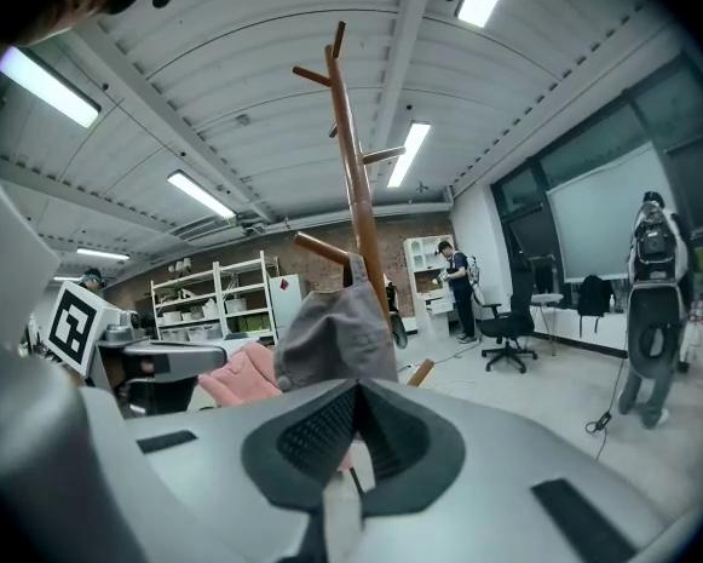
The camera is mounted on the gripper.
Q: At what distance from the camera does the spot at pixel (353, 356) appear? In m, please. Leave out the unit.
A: 0.177
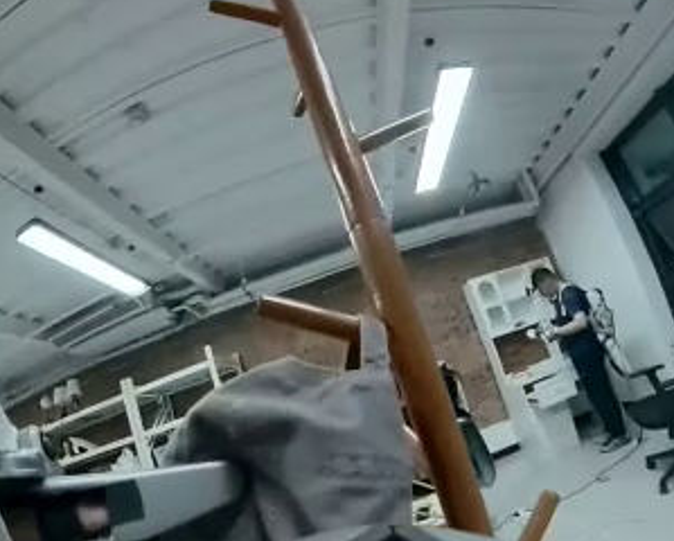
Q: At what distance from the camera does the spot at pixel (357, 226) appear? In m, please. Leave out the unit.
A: 0.250
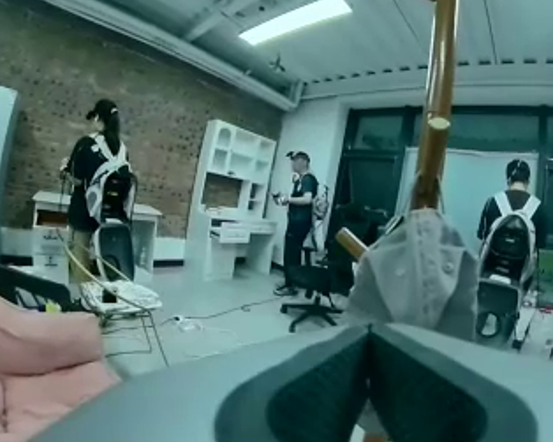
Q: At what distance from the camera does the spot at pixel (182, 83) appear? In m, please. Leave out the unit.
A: 2.915
